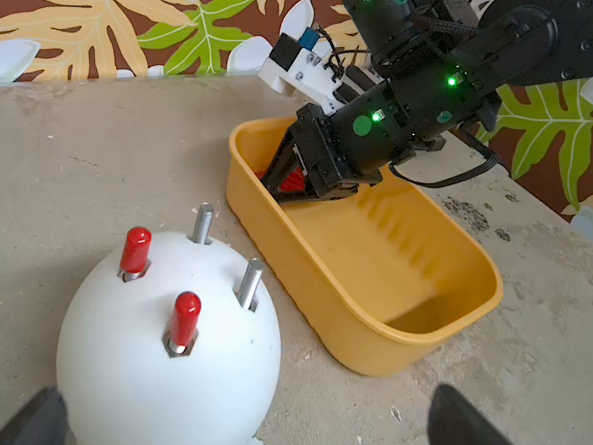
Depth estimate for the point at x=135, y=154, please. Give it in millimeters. roughly 447 millimeters
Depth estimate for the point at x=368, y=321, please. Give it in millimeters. roughly 309 millimeters
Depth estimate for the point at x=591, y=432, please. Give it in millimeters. roughly 404 millimeters
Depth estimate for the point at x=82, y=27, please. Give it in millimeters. roughly 504 millimeters
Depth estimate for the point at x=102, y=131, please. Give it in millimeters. roughly 454 millimeters
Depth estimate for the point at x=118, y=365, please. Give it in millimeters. roughly 197 millimeters
